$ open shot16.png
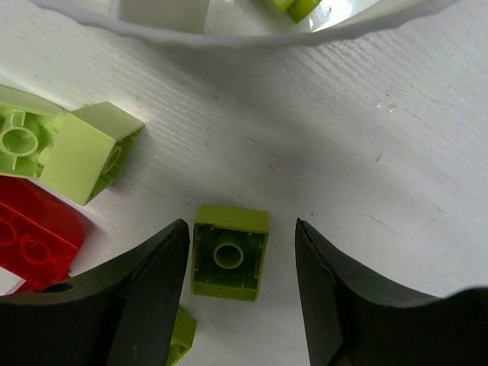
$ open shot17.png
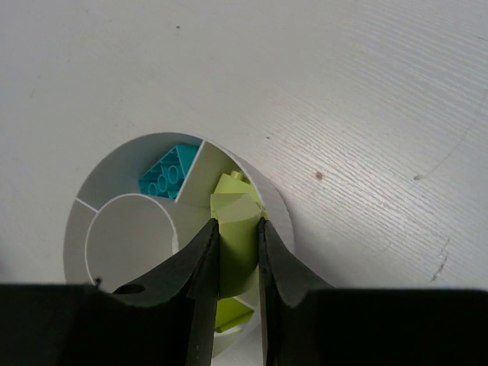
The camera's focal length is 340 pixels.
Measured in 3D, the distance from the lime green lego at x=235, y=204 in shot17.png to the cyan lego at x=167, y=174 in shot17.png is 10.8 cm.
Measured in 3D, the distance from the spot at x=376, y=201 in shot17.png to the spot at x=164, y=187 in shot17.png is 16.0 cm.
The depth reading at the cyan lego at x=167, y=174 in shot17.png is 24.5 cm.
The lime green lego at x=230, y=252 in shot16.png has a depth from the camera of 15.1 cm.
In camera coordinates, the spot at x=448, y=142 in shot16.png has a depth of 14.7 cm.
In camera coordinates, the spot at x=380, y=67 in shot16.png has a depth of 13.8 cm.
